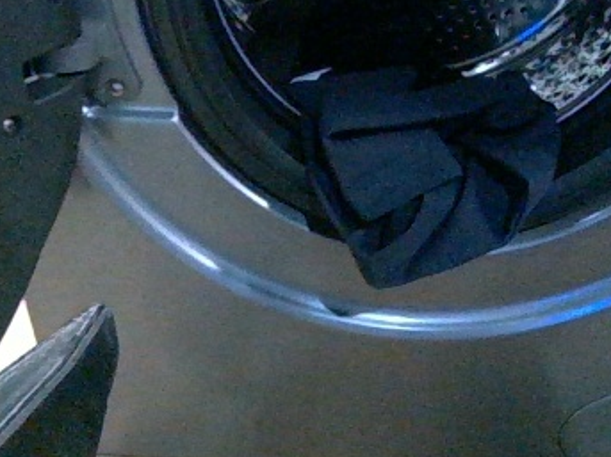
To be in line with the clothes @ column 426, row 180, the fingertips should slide 2.1 in right.
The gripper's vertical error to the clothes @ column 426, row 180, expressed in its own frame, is 6.2 in down.
